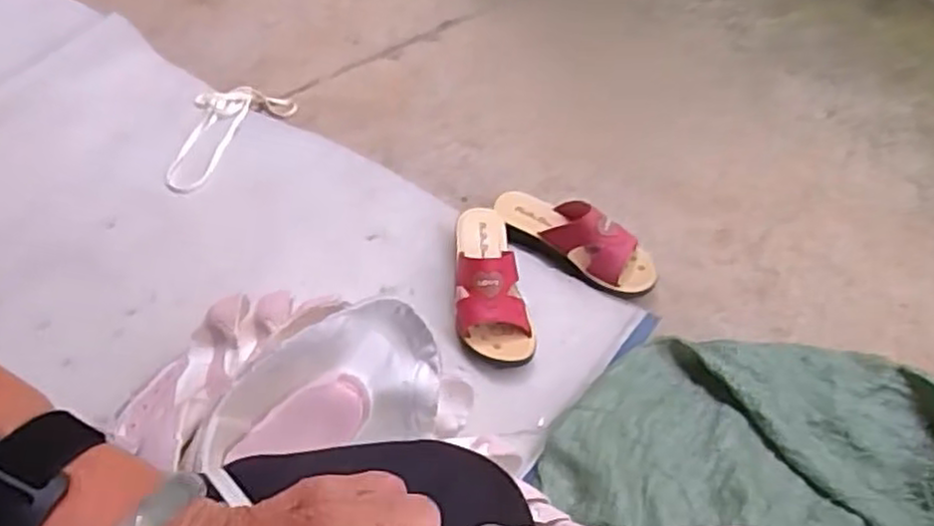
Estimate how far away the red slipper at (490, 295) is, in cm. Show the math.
Edges: (466, 209), (506, 364)
Real span across the view ≈ 19.2 cm
Span in pixels = √((506 - 466)² + (364 - 209)²) = 160 px
Focal length ≈ 730 px
Depth = focal length × real span / span in pixels = 730 × 19.2 / 160 = 87.6 cm
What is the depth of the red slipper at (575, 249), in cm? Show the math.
Edges: (497, 196), (655, 283)
Real span across the view ≈ 23.1 cm
Span in pixels = √((655 - 497)² + (283 - 196)²) = 180 px
Depth = focal length × real span / span in pixels = 730 × 23.1 / 180 = 93.7 cm
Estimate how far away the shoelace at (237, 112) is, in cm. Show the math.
Edges: (169, 190), (288, 98)
Real span across the view ≈ 22.6 cm
Span in pixels = √((288 - 169)² + (190 - 98)²) = 150 px
Depth = focal length × real span / span in pixels = 730 × 22.6 / 150 = 110.0 cm
